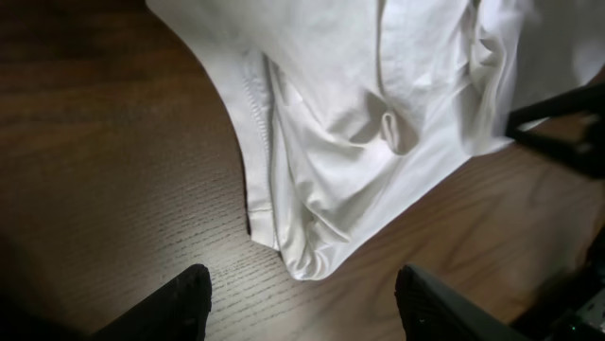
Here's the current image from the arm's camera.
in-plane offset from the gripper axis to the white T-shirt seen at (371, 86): 4.7 cm to the right, 3.0 cm up.
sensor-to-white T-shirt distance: 21.5 cm.
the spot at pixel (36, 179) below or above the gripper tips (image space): Above.
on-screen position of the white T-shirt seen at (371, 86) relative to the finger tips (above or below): Above.
